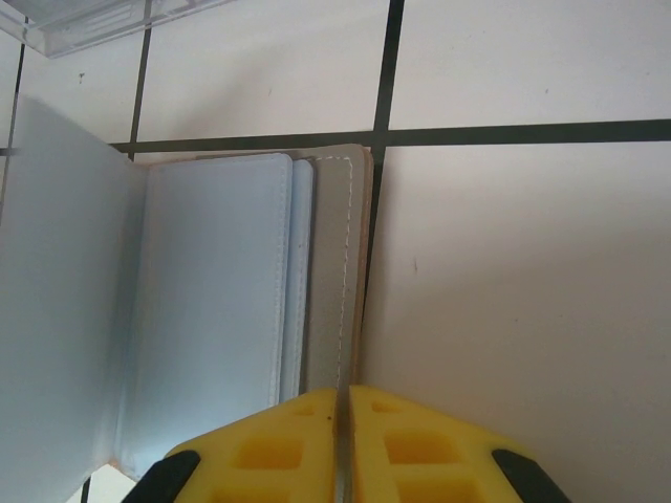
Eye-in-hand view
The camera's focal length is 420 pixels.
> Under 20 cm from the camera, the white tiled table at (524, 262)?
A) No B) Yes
B
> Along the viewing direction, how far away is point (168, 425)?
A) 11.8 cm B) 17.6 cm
A
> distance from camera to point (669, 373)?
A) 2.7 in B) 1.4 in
A
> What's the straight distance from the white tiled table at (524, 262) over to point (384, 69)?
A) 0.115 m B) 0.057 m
B
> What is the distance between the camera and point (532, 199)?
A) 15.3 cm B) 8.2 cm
B
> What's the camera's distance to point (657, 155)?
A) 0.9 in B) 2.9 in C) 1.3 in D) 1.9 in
B
